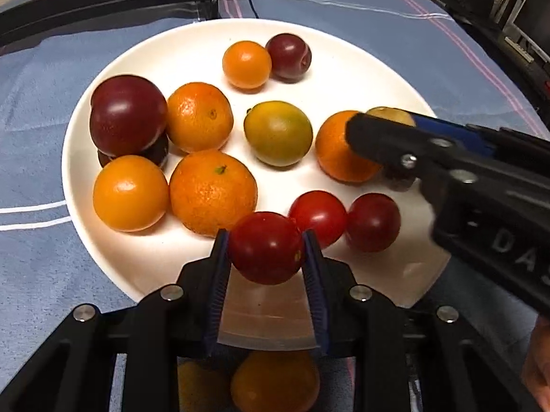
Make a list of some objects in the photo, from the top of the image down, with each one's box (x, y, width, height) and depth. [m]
- white plate: [62, 19, 386, 330], 0.240 m
- red grape: [266, 33, 46, 48], 0.213 m
- red grape: [90, 75, 77, 82], 0.119 m
- yellow-green fruit: [243, 101, 71, 66], 0.161 m

